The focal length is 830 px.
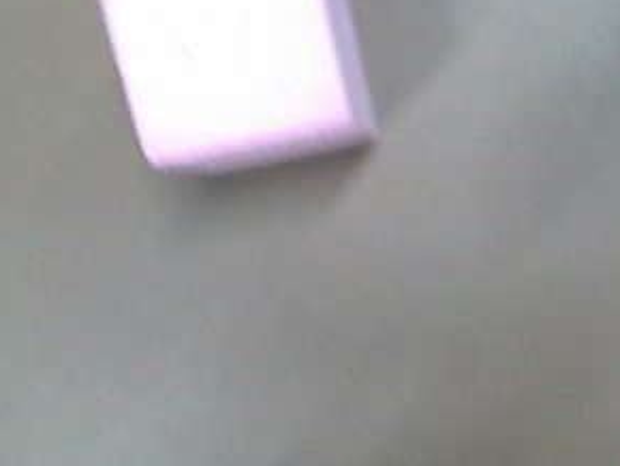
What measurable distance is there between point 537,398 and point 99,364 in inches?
6.29

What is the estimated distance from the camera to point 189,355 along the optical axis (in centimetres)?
30.8

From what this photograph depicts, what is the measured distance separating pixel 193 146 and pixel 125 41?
1.37 inches

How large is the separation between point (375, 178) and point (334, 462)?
0.340 feet

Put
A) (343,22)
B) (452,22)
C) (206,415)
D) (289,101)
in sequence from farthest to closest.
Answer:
(206,415)
(452,22)
(343,22)
(289,101)

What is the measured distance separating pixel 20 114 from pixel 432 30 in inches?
5.86

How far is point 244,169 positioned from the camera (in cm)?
30.0

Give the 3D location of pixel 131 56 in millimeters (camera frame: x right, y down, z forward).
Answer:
(-49, -49, 247)

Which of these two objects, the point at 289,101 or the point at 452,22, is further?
the point at 452,22

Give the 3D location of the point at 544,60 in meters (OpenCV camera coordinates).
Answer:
(0.079, -0.058, 0.276)

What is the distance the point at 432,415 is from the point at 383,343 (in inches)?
1.24

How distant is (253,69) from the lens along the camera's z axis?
23.9 cm

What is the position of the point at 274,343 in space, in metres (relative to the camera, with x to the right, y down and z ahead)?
(-0.012, 0.040, 0.301)

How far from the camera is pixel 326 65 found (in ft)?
0.77

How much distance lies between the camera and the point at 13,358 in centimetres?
32.2

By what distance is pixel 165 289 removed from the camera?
308 millimetres

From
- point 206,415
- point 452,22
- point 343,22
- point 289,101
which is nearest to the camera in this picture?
point 289,101

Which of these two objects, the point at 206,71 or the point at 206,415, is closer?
the point at 206,71

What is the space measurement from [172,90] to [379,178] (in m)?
0.08

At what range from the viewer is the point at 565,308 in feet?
0.92

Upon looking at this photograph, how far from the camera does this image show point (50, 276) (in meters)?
0.32

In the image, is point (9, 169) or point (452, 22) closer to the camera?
point (452, 22)

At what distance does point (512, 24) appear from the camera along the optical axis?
27.7cm
